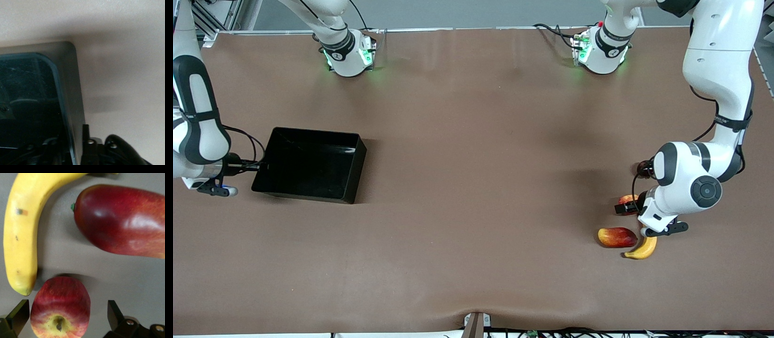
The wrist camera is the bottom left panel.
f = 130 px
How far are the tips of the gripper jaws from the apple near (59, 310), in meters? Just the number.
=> 0.039
